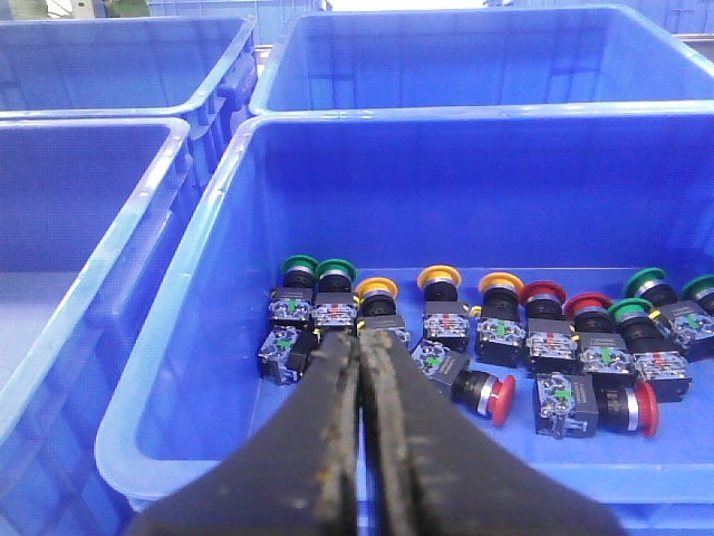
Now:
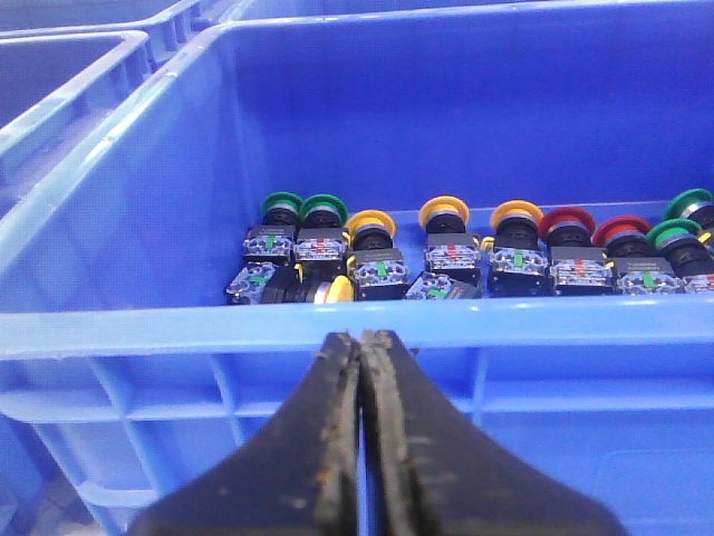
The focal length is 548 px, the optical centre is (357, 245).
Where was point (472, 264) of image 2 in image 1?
[462, 332]
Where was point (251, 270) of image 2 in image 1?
[277, 334]
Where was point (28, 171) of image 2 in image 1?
[116, 285]
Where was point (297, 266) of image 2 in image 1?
[316, 331]
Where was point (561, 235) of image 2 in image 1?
[537, 307]
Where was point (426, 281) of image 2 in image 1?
[424, 349]
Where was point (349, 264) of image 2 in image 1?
[359, 328]
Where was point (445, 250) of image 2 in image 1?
[440, 318]
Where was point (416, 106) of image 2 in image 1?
[418, 188]
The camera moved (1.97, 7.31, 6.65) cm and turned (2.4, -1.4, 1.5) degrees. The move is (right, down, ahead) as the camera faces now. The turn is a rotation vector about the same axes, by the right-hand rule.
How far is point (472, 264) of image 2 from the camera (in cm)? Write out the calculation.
Same point in image 1: (462, 332)
Lens distortion: small
Corrected for the turn = (462, 332) rotated by (-2.4, 1.4, -1.5) degrees = (479, 353)
Parallax in y = 353 - 264 = 89 px
Pixels from centre = 353 - 245 = 108 px
Depth = (focal length * move down - pixels from centre * move ahead) / parallax = (548 * 7.31 - 108 * 6.65) / 89 = (4005.88 - 718.2) / 89 = 3287.68 / 89 = 36.9 cm
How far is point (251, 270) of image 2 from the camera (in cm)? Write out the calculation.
Same point in image 1: (277, 334)
Lens distortion: small
Corrected for the turn = (277, 334) rotated by (-2.4, 1.4, -1.5) degrees = (293, 359)
Parallax in y = 359 - 270 = 89 px
Pixels from centre = 359 - 245 = 114 px
Depth = (focal length * move down - pixels from centre * move ahead) / parallax = (548 * 7.31 - 114 * 6.65) / 89 = (4005.88 - 758.1) / 89 = 3247.78 / 89 = 36.5 cm
